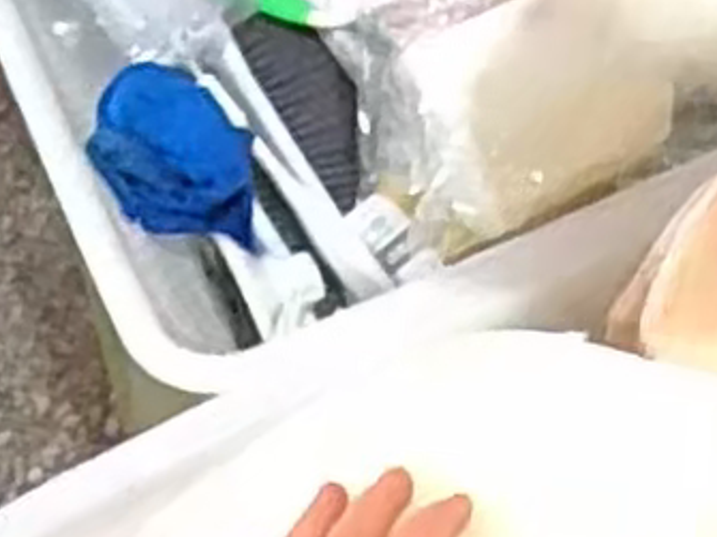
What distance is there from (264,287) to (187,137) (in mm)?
82

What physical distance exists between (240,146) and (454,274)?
0.145 m

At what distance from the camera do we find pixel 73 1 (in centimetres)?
76.9

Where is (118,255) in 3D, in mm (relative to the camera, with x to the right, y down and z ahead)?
(-105, -6, 666)

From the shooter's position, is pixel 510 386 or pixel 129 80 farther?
pixel 129 80

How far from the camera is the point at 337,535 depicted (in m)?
0.566

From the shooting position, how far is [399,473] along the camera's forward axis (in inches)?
23.60

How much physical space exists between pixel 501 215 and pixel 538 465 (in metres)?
0.109

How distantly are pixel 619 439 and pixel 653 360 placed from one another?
4.0cm

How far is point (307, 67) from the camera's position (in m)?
0.798

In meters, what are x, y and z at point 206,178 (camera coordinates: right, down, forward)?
(-0.073, -0.043, 0.723)

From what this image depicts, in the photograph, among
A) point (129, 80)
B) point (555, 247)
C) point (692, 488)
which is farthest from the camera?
point (129, 80)

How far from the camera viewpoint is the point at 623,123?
647 millimetres

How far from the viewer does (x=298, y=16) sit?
0.799m

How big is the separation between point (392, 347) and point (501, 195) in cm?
7.9

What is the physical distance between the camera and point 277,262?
0.742 metres

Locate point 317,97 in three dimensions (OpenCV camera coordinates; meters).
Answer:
(-0.022, -0.092, 0.799)

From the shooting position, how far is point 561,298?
25.11 inches

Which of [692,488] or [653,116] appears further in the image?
[653,116]

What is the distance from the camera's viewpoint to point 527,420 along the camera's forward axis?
602 millimetres

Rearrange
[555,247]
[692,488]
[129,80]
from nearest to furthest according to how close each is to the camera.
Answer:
[692,488], [555,247], [129,80]
